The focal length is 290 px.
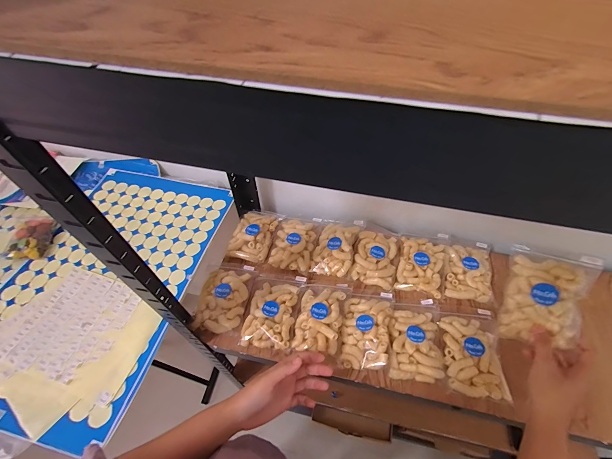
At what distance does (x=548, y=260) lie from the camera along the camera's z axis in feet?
1.346

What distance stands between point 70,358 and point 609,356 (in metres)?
0.867

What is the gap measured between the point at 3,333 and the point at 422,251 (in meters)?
0.734

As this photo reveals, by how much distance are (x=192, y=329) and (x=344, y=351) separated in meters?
0.251

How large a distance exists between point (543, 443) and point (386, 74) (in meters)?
0.427

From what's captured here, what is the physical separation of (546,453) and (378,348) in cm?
21.0

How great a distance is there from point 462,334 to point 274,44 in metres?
0.510

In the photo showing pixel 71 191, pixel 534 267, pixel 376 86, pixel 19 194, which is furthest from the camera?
pixel 19 194

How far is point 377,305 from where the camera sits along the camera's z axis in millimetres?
500

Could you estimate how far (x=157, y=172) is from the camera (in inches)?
27.37

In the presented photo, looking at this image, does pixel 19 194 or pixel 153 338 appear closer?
pixel 153 338

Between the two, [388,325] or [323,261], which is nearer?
[388,325]

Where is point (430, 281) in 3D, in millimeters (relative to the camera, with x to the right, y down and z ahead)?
(231, 96, 531)

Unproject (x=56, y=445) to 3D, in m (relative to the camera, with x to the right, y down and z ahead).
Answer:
(-0.324, 0.281, 0.373)

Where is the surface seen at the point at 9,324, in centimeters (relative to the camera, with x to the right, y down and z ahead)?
(-48.7, 15.6, 47.2)

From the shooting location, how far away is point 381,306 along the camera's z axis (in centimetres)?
49.8

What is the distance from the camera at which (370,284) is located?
538 millimetres

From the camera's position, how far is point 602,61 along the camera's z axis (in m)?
0.104

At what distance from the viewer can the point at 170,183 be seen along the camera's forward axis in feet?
2.245

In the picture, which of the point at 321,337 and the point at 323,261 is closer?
the point at 321,337

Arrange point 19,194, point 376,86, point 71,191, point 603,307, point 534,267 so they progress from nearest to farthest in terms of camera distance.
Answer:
point 376,86, point 71,191, point 534,267, point 603,307, point 19,194

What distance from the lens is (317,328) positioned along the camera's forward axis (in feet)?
1.551

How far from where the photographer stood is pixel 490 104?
0.091 metres
